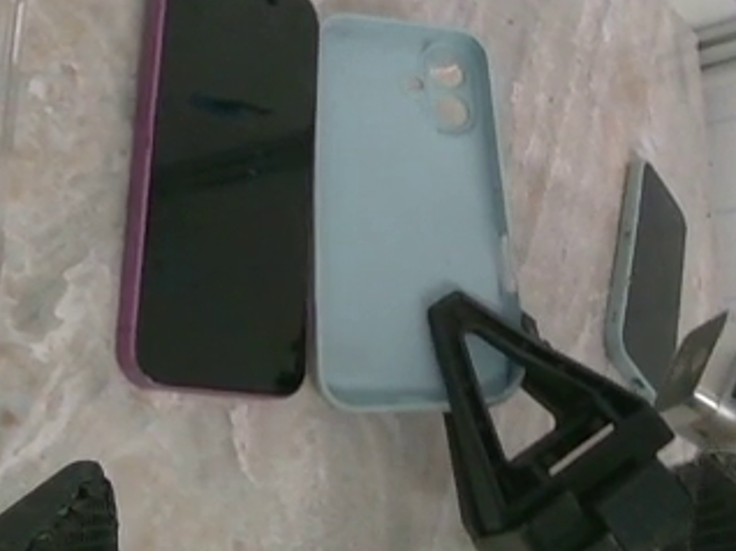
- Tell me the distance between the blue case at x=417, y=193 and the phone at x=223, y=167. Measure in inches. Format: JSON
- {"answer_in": 3.5}
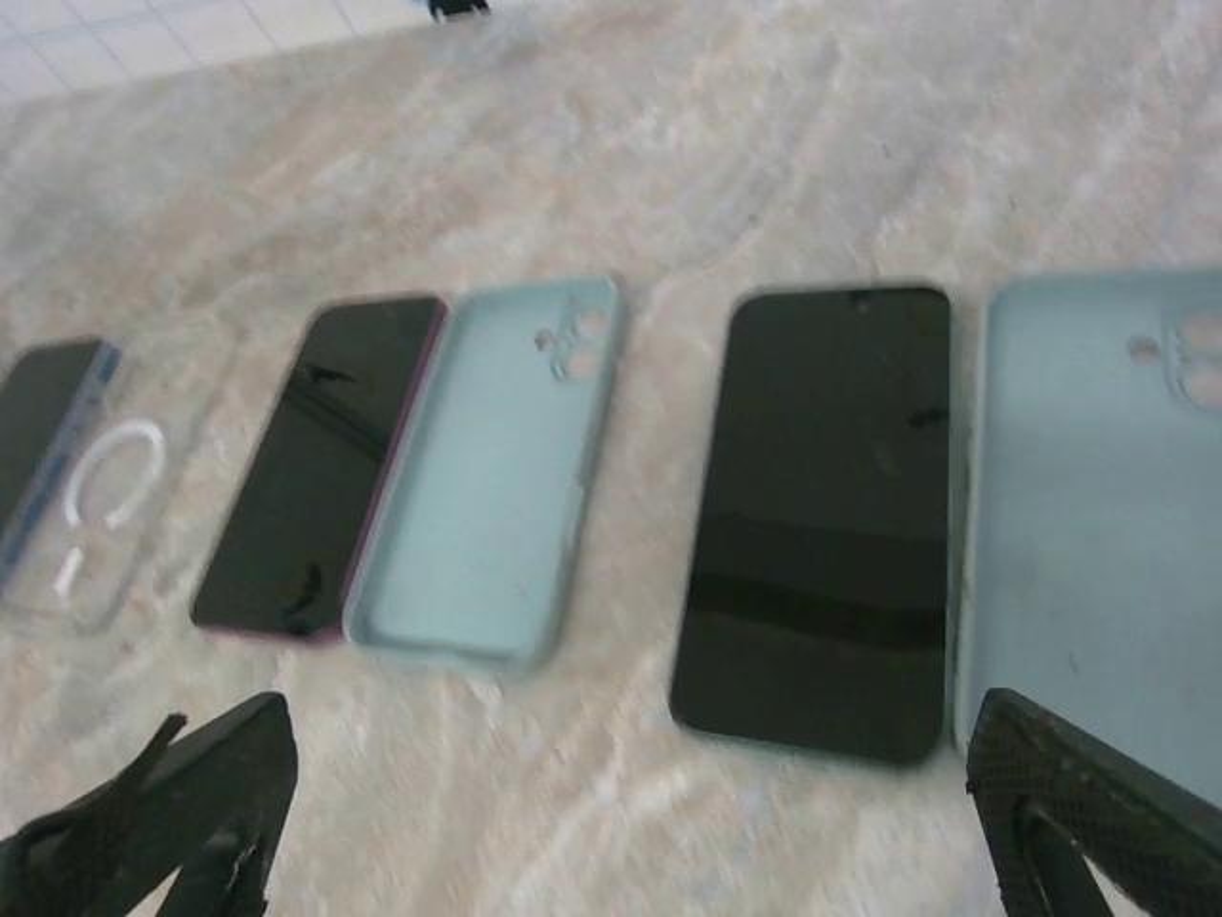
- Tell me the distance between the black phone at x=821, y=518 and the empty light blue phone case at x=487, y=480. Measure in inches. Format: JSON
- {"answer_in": 4.6}
